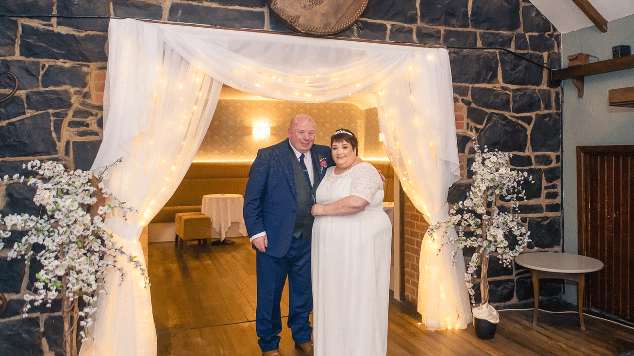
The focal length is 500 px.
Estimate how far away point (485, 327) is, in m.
3.711
